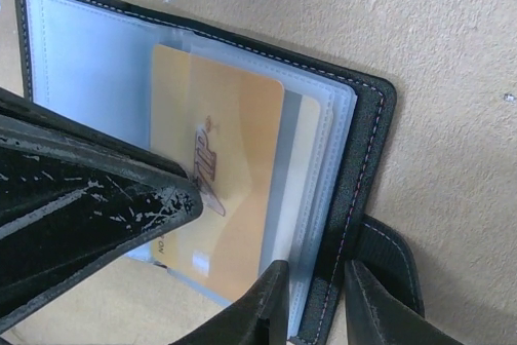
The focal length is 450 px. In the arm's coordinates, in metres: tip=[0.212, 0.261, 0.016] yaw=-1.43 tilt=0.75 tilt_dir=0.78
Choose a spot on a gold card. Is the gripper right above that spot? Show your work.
Gold card: pixel (217, 103)
Where the gripper would land: (317, 267)
Error right in the image: about -0.035 m
Error up in the image: about 0.052 m
Image right, in the arm's axes = (cos(yaw), sin(yaw)) = (cos(-1.43), sin(-1.43)) = (0.140, -0.990)
Image up, in the arm's axes = (-sin(yaw), cos(yaw)) = (0.990, 0.140)
Move = error right * image right + error up * image up = -0.035 * (0.140, -0.990) + 0.052 * (0.990, 0.140) = (0.047, 0.042) m
Goal = tip + move = (0.212, 0.261) + (0.047, 0.042) = (0.259, 0.303) m
Length of the move = sqrt(0.047^2 + 0.042^2) = 0.063 m
Lined up (within 0.02 m)? 0.063 >= 0.02, so no
